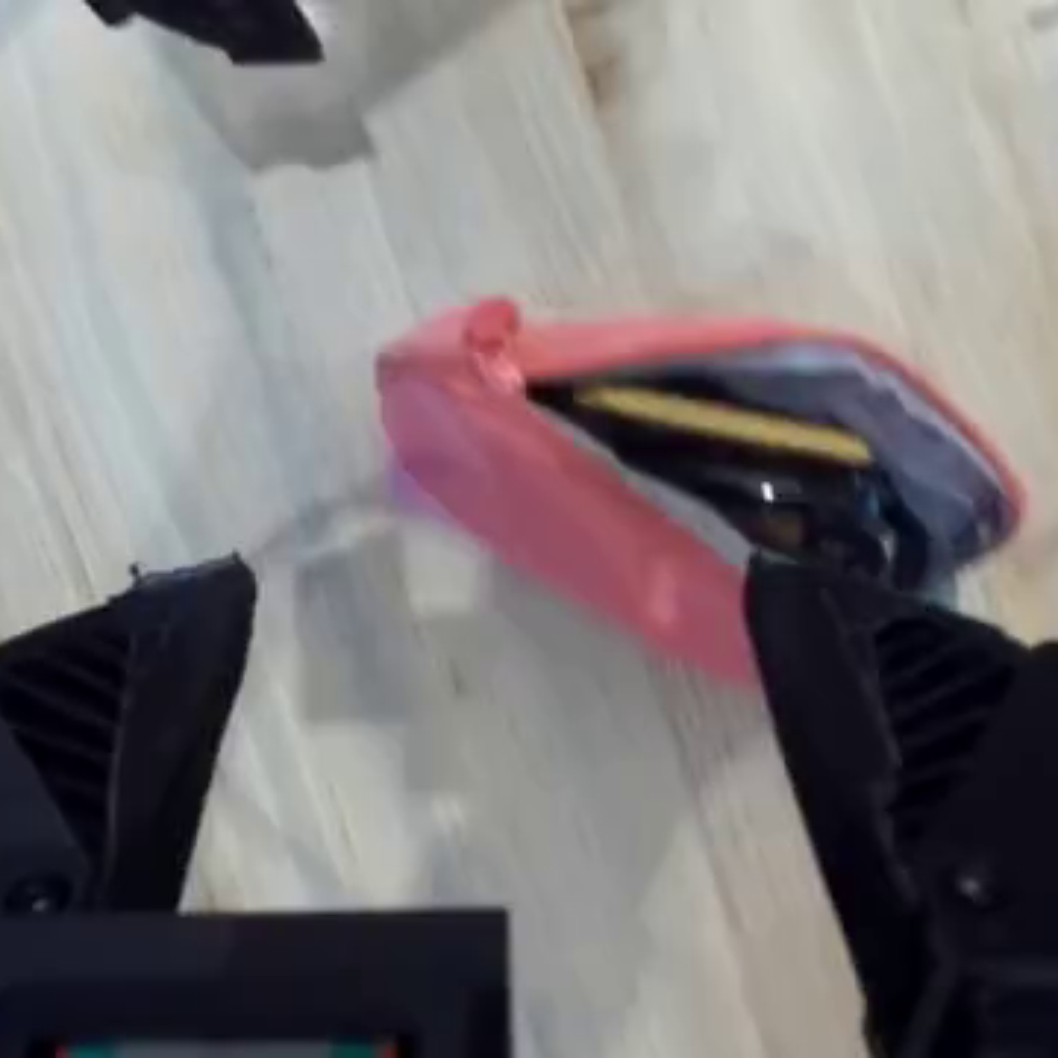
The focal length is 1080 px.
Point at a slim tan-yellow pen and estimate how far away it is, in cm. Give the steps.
Pixel: (718, 421)
Edges: (584, 393), (869, 453)
Apparent size = sqrt((869 - 584)^2 + (453 - 393)^2) = 291 px
Actual size ≈ 10.6 cm
Distance = focal length * actual size / apparent size = 1080 * 10.6 / 291 = 39.3 cm
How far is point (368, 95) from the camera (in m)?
0.414
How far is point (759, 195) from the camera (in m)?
0.417
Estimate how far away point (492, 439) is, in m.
0.336
